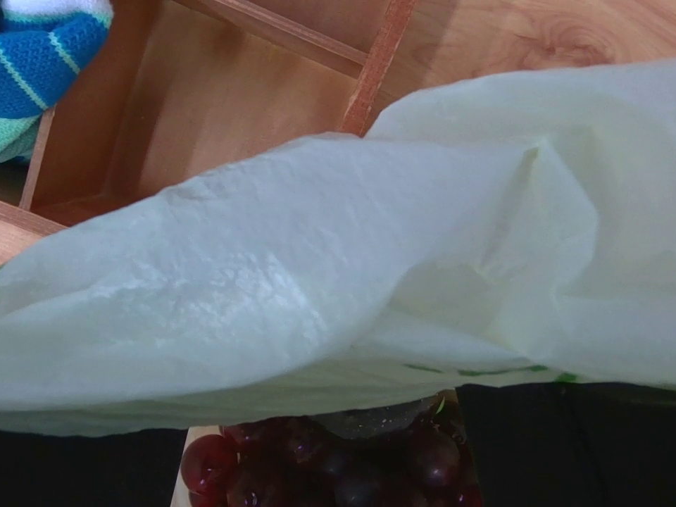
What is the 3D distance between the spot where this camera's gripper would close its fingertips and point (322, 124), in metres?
0.073

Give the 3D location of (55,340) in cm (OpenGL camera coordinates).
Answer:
(-3.8, -1.2, -5.9)

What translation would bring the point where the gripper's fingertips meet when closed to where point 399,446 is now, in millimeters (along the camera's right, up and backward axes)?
(24, -48, -2)

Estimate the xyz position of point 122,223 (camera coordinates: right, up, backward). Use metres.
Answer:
(-0.033, 0.005, -0.068)

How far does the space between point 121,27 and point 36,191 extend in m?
0.063

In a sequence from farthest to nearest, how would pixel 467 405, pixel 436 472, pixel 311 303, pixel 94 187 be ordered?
pixel 94 187 > pixel 436 472 > pixel 467 405 > pixel 311 303

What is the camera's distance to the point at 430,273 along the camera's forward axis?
64 millimetres

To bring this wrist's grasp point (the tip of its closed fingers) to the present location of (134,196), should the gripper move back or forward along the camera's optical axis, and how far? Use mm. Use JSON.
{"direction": "forward", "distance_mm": 35}

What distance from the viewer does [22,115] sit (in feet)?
0.417

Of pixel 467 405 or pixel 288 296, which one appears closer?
pixel 288 296

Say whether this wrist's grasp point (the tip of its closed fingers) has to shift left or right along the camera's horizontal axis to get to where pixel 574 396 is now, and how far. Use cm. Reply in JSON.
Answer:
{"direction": "right", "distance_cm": 4.0}

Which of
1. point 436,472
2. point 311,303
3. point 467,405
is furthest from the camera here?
point 436,472

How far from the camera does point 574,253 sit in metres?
0.066

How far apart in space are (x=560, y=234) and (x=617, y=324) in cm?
1.5

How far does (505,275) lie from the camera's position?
66 mm

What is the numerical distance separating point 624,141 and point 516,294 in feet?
0.112

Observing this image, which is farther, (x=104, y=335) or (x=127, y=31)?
(x=127, y=31)

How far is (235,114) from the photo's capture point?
0.178 m

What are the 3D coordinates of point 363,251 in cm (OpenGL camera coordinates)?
(0.3, 0.0, -6.2)

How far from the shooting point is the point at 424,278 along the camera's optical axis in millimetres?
64

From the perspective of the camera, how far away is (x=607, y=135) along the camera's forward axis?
7.6cm

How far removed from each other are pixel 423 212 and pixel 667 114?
0.048 m

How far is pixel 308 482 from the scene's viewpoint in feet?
0.500

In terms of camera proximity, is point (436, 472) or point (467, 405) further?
point (436, 472)

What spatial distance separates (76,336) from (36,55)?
0.298 feet

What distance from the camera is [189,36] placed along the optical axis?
0.561ft
